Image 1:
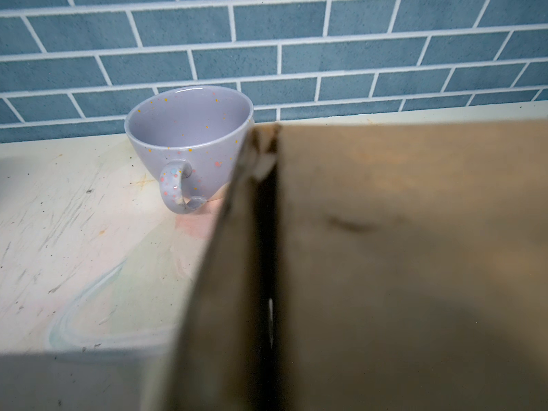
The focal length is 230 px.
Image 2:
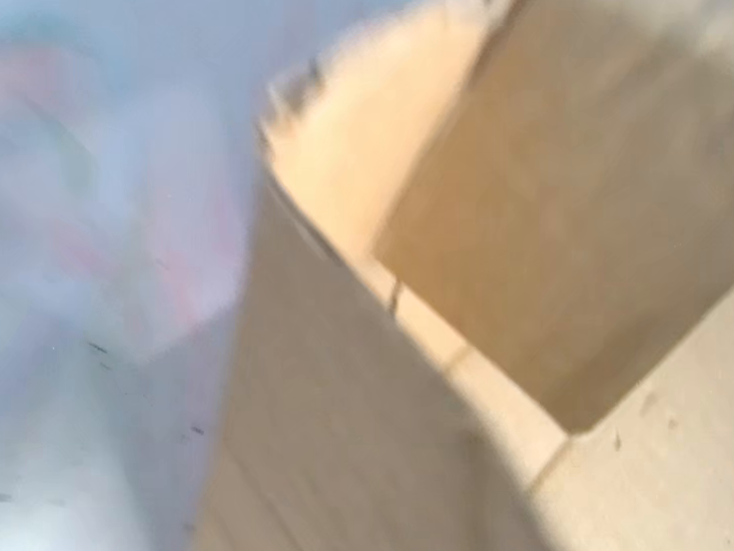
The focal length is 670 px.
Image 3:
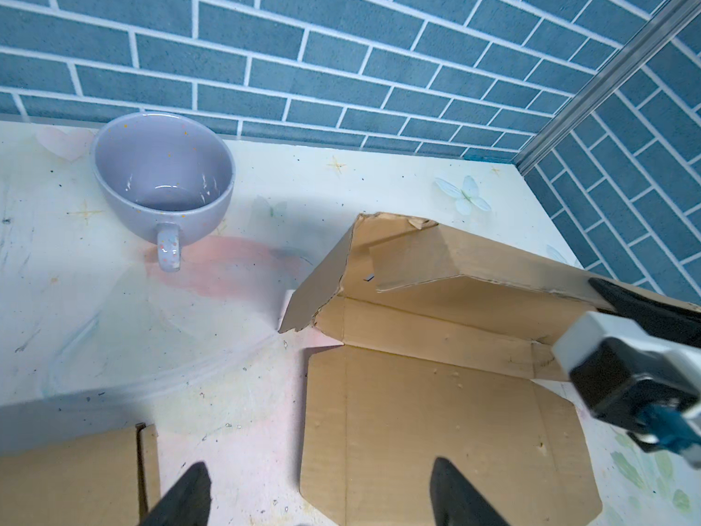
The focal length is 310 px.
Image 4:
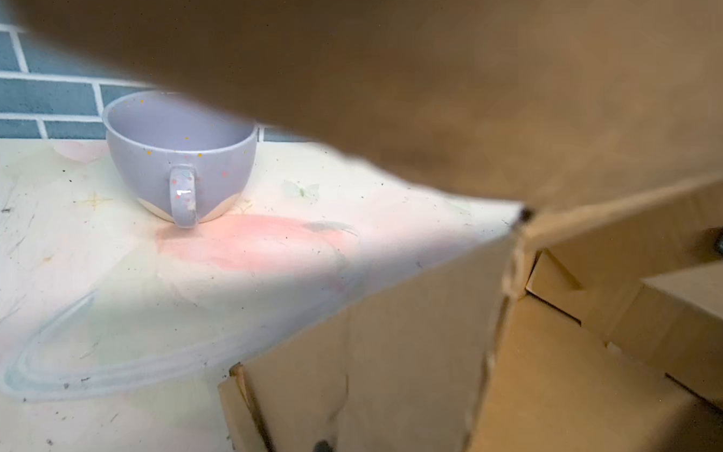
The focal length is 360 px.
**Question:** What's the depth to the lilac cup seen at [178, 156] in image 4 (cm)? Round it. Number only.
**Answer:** 25

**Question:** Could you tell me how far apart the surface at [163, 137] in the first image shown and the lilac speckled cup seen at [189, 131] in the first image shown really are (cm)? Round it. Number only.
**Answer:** 3

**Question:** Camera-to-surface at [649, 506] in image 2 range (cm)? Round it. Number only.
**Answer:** 31

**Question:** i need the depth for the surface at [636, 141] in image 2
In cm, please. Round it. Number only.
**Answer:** 12

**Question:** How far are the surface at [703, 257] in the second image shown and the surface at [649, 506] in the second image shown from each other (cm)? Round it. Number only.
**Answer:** 21

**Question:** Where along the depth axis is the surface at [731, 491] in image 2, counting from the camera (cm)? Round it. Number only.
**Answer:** 34

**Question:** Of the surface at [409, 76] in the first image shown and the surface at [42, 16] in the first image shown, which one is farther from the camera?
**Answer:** surface at [409, 76] in the first image shown

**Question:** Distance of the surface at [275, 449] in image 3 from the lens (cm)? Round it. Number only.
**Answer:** 26

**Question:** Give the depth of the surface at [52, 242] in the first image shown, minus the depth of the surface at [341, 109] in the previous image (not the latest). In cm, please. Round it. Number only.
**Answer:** -29

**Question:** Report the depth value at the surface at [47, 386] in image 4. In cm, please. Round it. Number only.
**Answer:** 18

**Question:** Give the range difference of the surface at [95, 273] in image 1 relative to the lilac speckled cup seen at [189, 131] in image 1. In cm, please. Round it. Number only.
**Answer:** -9

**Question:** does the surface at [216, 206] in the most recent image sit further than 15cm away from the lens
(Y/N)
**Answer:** Y

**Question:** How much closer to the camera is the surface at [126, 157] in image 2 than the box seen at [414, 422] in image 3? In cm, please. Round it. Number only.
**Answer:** 11

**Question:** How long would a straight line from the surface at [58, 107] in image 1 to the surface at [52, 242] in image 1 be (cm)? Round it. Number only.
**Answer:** 25

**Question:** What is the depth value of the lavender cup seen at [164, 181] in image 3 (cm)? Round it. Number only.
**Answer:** 33

